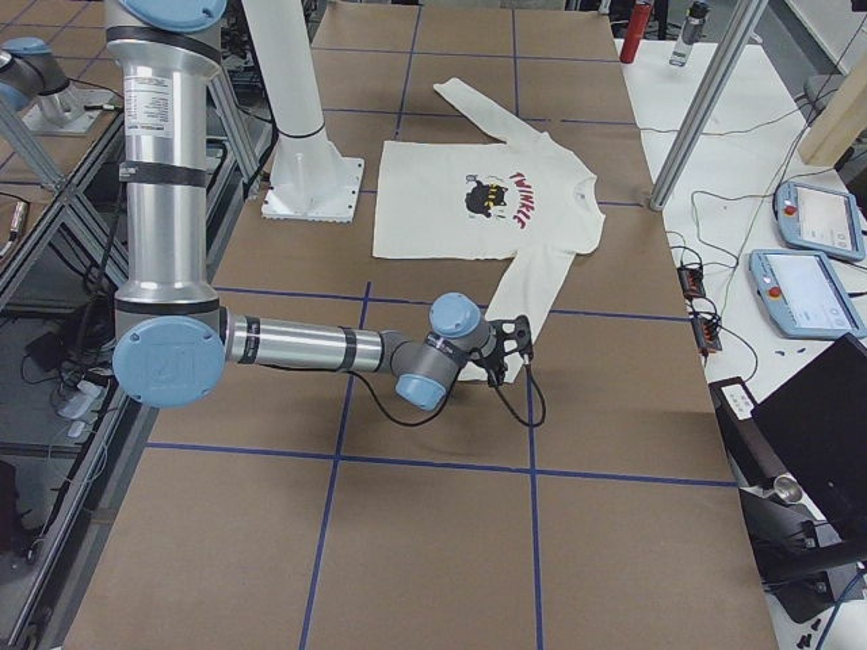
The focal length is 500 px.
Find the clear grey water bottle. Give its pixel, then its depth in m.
(692, 26), 1.964 m
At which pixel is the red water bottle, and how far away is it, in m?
(638, 22), 1.969 m
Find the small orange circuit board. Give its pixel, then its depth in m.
(690, 276), 1.381 m
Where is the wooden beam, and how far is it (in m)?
(841, 123), 1.591 m
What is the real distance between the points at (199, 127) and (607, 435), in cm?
92.3
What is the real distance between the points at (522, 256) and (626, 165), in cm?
54.7
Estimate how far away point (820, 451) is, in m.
0.879
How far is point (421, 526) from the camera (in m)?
0.948
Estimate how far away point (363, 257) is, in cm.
133.5
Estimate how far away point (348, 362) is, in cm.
87.0
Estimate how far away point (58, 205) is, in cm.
152.6
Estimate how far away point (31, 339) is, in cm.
203.5
